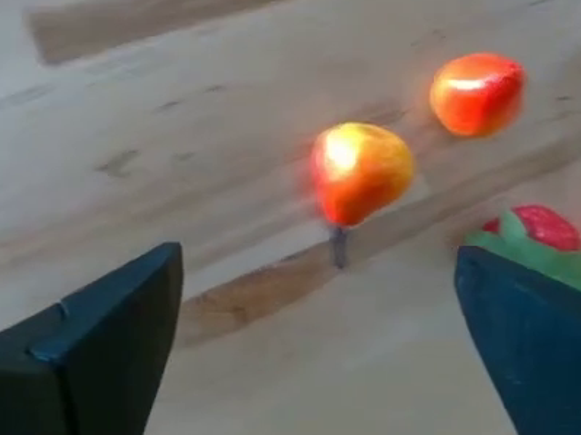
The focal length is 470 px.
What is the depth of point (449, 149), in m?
0.180
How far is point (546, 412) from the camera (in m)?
0.075
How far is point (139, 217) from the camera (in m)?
0.154
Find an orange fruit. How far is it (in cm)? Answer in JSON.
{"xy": [360, 170], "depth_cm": 14.5}
